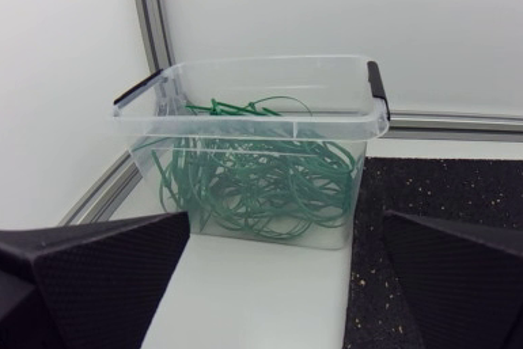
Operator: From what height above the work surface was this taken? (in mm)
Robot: 280 mm.
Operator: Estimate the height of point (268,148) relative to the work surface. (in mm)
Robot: 146 mm.
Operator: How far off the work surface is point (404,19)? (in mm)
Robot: 204 mm.
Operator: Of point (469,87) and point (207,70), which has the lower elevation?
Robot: Point (469,87).
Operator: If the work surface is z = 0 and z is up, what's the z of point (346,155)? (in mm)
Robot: 141 mm.
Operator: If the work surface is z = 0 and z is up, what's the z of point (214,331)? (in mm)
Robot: 0 mm.
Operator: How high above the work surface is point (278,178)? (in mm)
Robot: 110 mm.
